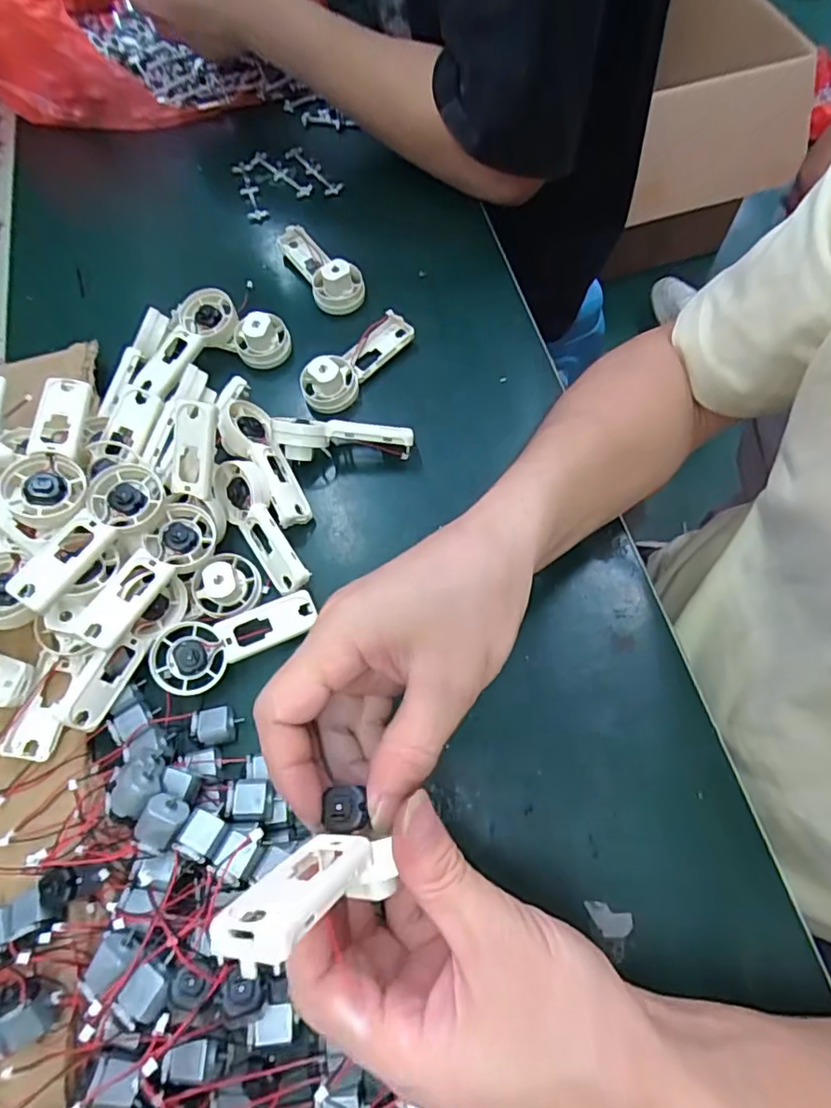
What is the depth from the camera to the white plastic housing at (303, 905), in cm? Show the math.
Opposite edges: (215, 956), (391, 839)
Physical size across the line of sight ≈ 6.6 cm
Apparent size = √((391 - 215)² + (956 - 839)²) = 211 px
Focal length ≈ 580 px
Depth = focal length × physical size / apparent size = 580 × 6.6 / 211 = 18.1 cm
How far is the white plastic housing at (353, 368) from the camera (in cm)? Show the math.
Opposite edges: (309, 408), (401, 316)
Physical size across the line of sight ≈ 9.3 cm
Apparent size = √((401 - 309)² + (408 - 316)²) = 130 px
Depth = focal length × physical size / apparent size = 580 × 9.3 / 130 = 41.5 cm
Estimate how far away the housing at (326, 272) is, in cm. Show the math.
Opposite edges: (290, 225), (352, 313)
Physical size across the line of sight ≈ 8.4 cm
Apparent size = √((352 - 290)² + (313 - 225)²) = 108 px
Depth = focal length × physical size / apparent size = 580 × 8.4 / 108 = 45.1 cm
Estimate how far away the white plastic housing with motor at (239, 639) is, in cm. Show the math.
Opposite edges: (151, 678), (311, 598)
Physical size across the line of sight ≈ 10.3 cm
Apparent size = √((311 - 151)² + (678 - 598)²) = 179 px
Depth = focal length × physical size / apparent size = 580 × 10.3 / 179 = 33.4 cm
